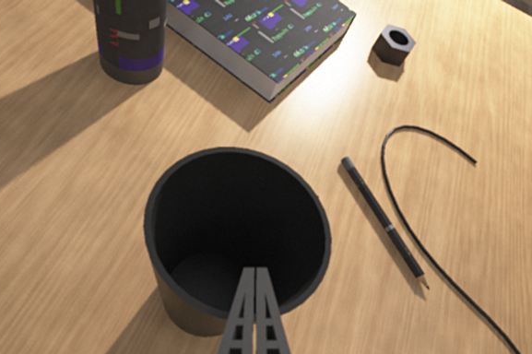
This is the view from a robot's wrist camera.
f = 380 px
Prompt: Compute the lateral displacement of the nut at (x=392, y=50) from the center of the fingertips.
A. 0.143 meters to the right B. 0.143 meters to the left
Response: A. 0.143 meters to the right

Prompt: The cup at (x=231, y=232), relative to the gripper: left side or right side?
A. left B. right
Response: A. left

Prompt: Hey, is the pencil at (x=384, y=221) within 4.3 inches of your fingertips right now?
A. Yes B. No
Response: B. No

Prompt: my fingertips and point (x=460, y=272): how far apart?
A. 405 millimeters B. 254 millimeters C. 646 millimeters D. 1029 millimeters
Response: B. 254 millimeters

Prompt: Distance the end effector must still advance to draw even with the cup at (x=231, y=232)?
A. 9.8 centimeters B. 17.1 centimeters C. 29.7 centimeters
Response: A. 9.8 centimeters

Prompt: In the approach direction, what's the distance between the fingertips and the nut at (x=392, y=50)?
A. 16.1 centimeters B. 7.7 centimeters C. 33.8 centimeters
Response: C. 33.8 centimeters

